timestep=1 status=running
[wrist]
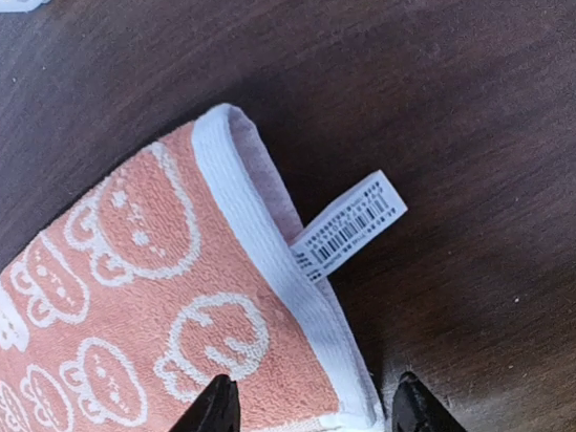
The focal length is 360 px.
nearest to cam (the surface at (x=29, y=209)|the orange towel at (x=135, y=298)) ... the orange towel at (x=135, y=298)
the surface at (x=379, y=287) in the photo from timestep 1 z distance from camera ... 11 cm
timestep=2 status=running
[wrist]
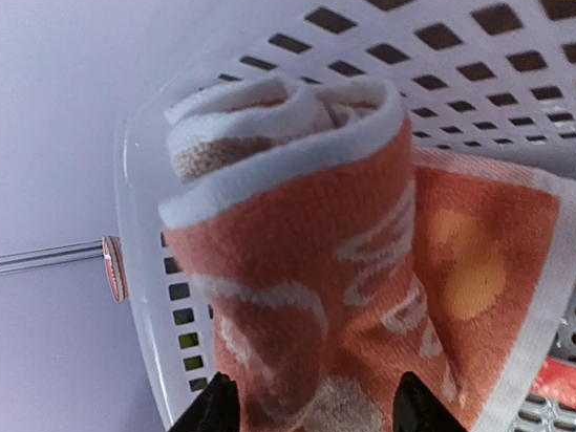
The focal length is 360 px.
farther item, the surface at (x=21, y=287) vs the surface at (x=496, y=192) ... the surface at (x=21, y=287)
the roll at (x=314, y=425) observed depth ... 10 cm
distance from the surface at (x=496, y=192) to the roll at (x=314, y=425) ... 10 cm
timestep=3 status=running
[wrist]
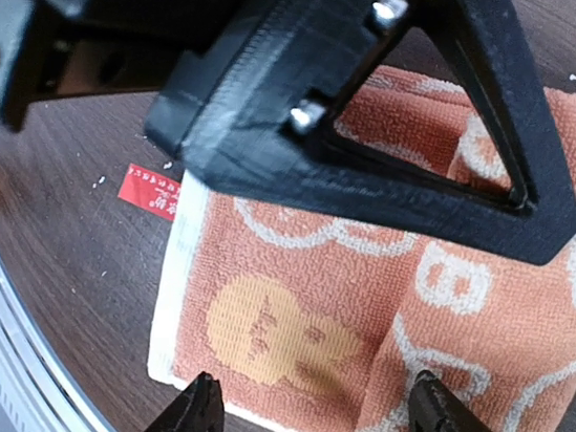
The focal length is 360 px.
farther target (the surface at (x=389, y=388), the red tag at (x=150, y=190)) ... the red tag at (x=150, y=190)
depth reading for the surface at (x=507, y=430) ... 7 cm
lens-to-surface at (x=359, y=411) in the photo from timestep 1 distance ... 11 cm
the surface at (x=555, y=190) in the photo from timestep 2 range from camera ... 9 cm
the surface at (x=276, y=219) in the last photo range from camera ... 13 cm
